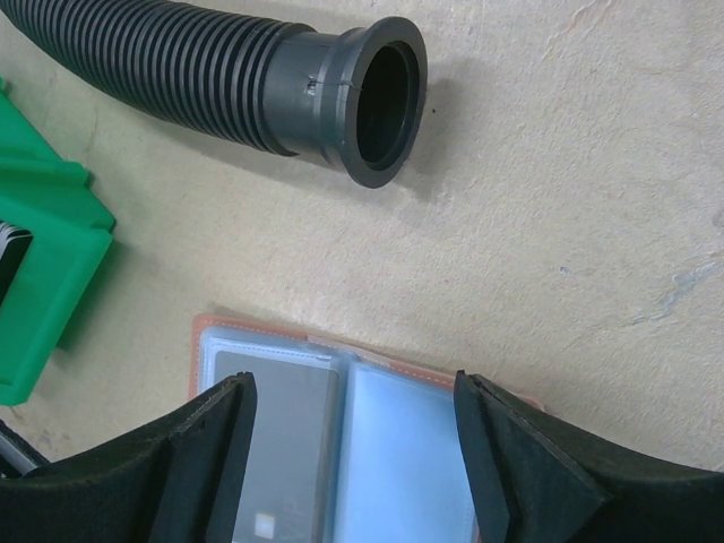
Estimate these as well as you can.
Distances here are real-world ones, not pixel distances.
Input: need distance the point at (x=523, y=480) to the point at (x=712, y=106)
Answer in a sentence.
Output: A straight line from the point at (x=523, y=480) to the point at (x=712, y=106) would be 5.2 inches long.
Input: Give the pixel coordinates of the card holder.
Output: (x=405, y=440)
Input: How far is the point at (x=645, y=442) located from the point at (x=302, y=465)? Answer in a sentence.
Output: Going straight from the point at (x=645, y=442) to the point at (x=302, y=465) covers 5.0 inches.
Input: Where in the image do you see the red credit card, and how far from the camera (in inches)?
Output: I don't see any red credit card in this image.
